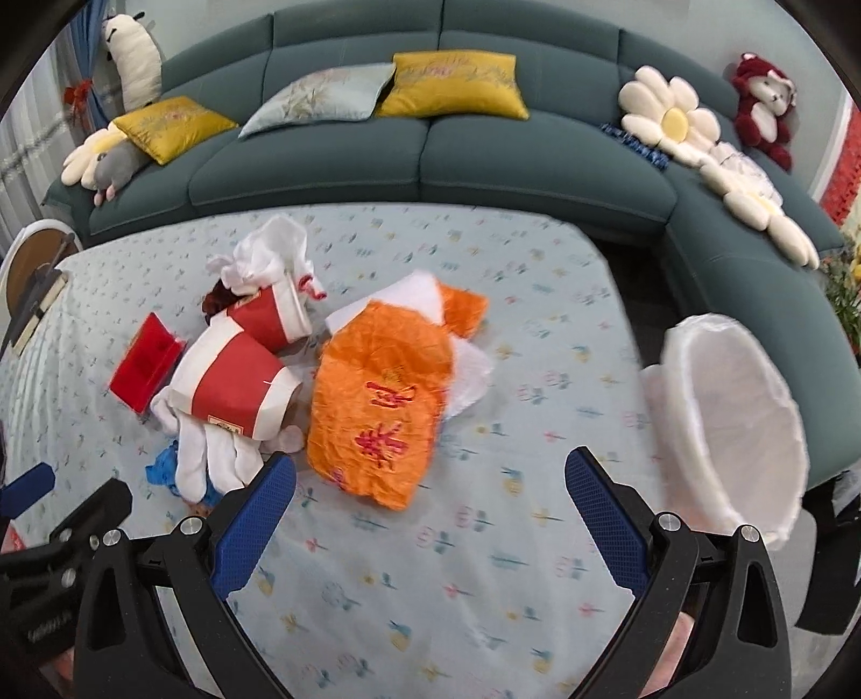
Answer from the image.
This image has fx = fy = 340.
Q1. In the wrist camera's frame, what's the left/right, up/down and forward/back translation from the white bag at <698, 384> to the orange bag at <383, 377>? Give it in cm.
A1. left: 38.5; up: 2.0; back: 11.7

Q2. Would a finger opening of 4 centimeters be wide enough for the orange bag at <383, 377>?
A2. Nope

